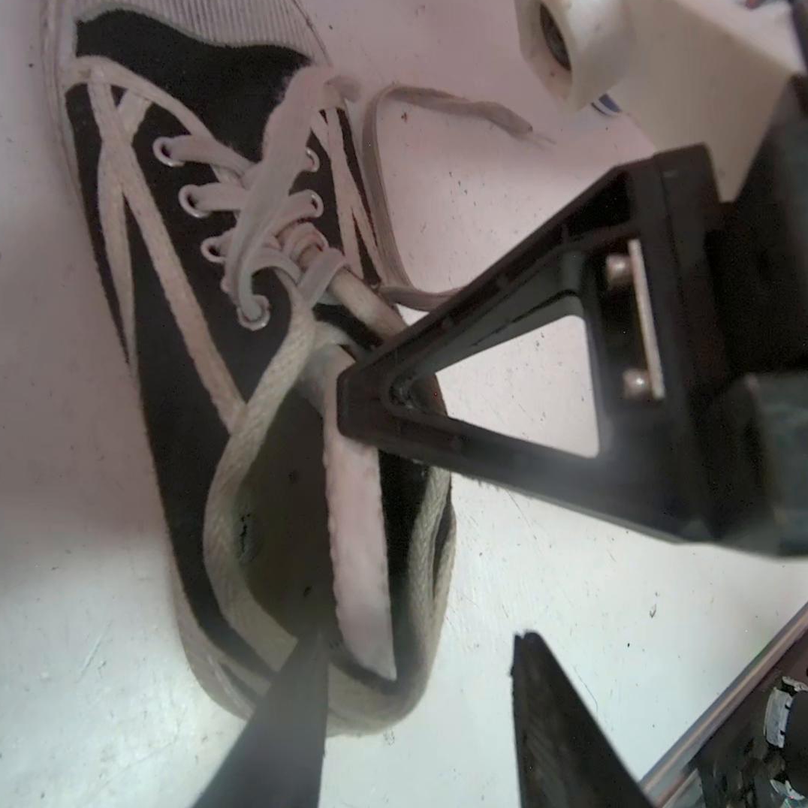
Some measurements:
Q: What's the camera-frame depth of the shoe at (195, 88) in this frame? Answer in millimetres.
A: ~147 mm
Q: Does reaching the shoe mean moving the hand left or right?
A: Left
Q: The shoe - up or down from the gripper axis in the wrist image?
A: Up
